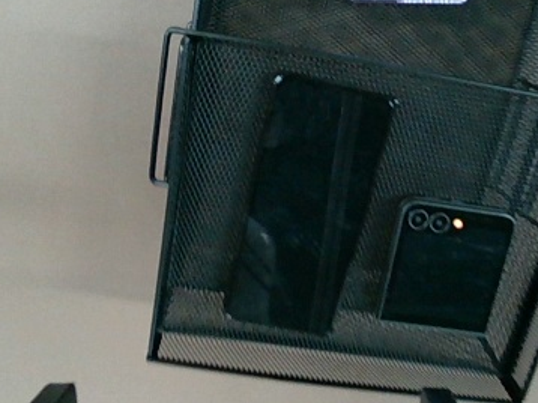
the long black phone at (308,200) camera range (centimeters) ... 34.5
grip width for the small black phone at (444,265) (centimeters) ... 6.8
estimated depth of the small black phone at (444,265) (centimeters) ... 36.1
